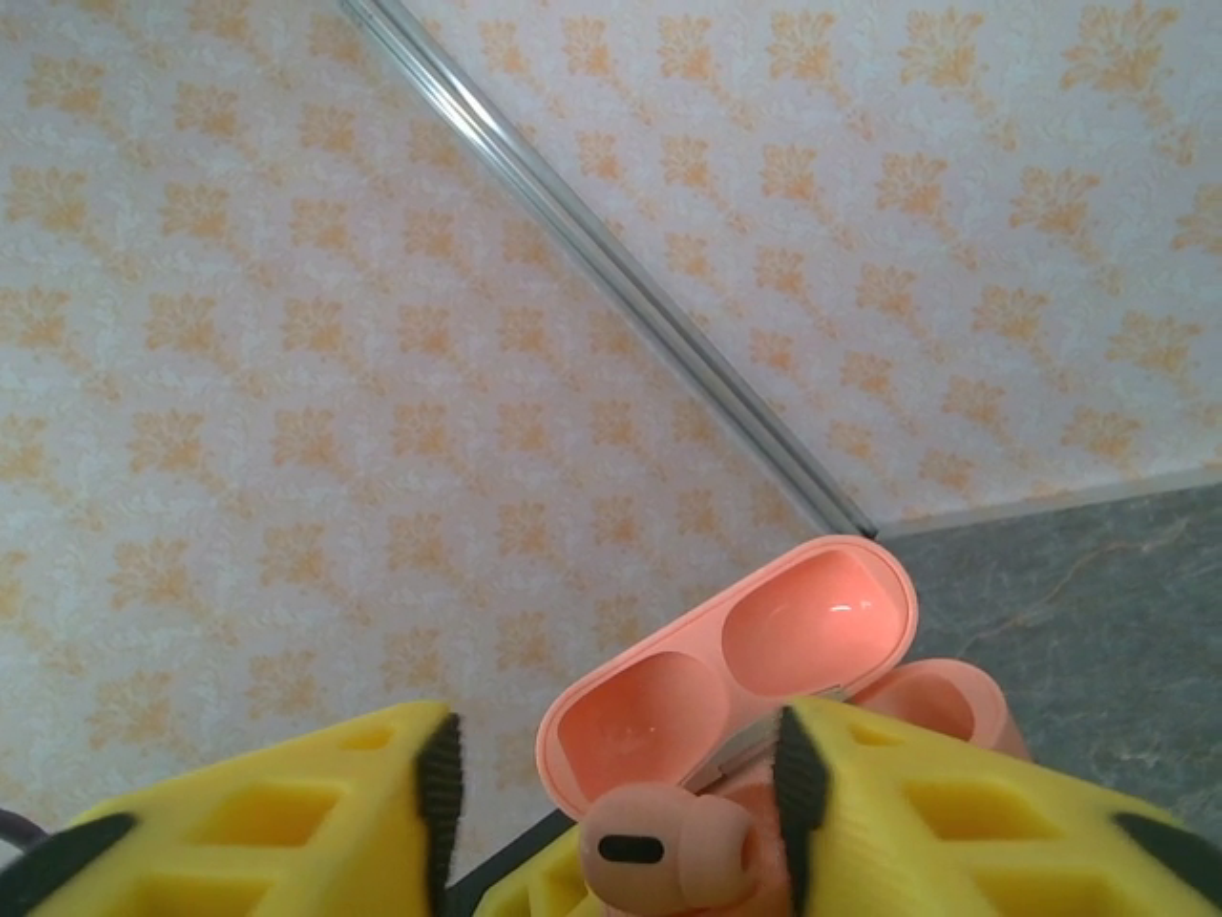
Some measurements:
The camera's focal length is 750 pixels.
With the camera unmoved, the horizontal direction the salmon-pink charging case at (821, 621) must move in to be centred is left.
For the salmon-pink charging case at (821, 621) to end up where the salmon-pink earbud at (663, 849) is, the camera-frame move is 0.9 inches left, 1.0 inches down and 0.6 inches back.
